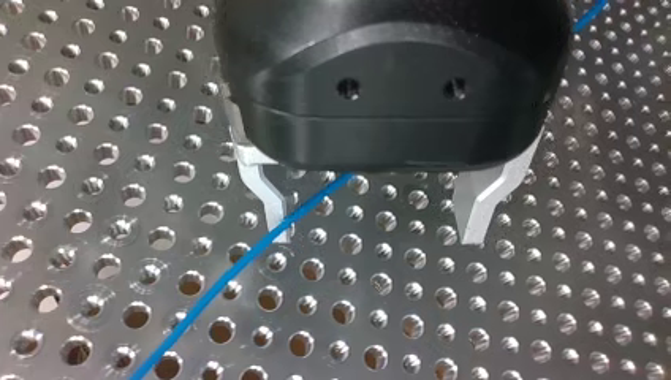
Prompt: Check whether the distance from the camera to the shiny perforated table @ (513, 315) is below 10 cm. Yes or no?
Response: no

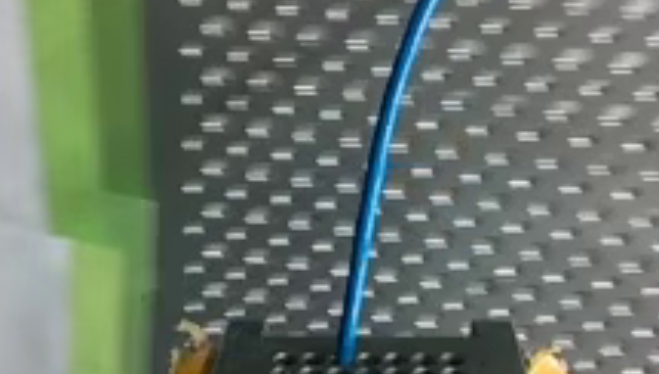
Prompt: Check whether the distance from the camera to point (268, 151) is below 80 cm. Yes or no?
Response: yes

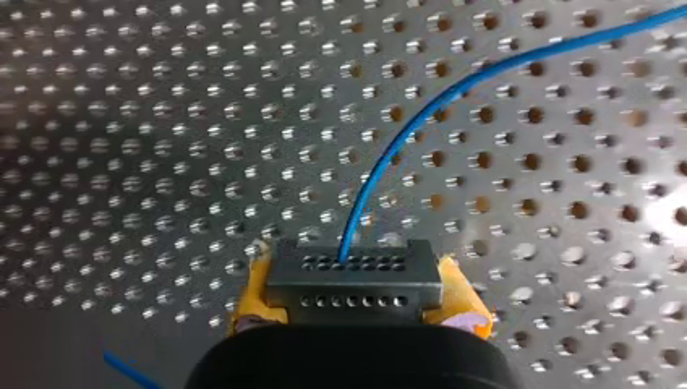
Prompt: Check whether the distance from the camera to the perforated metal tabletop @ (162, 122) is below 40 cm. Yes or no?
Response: yes

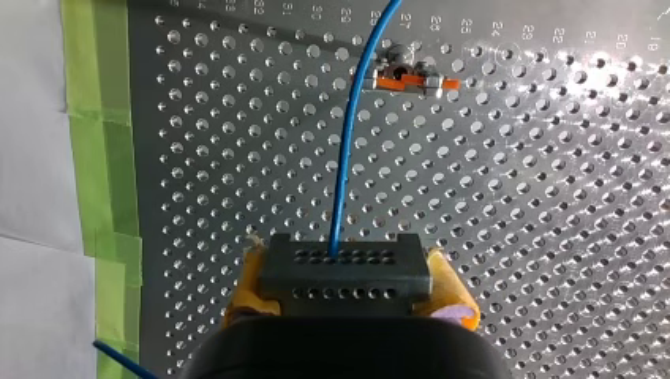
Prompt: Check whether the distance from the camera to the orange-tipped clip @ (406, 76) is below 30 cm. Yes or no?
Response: yes

